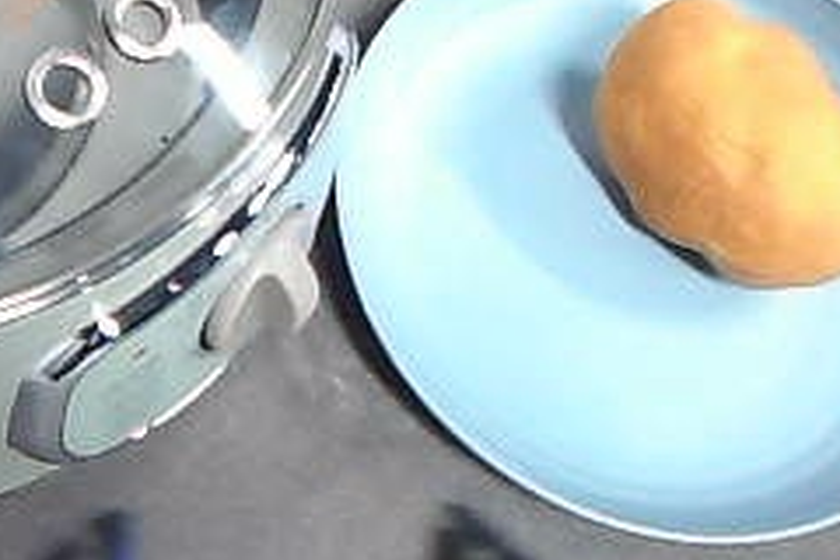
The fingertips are 29 cm off the table.
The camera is 43 cm above the table.
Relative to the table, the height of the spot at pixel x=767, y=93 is 6 cm.
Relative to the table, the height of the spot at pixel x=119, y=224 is 13 cm.
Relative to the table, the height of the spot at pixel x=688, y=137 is 5 cm.
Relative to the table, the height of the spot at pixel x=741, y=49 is 6 cm.
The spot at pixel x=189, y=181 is 13 cm above the table.
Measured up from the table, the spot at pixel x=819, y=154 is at 6 cm.
